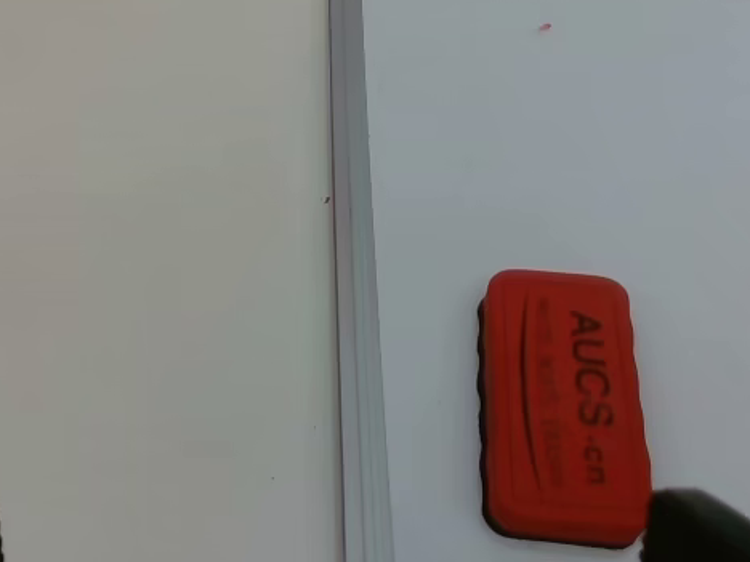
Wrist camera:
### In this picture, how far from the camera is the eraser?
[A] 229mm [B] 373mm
B

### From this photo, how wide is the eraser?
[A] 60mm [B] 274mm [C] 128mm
A

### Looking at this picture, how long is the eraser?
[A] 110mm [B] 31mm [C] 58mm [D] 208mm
A

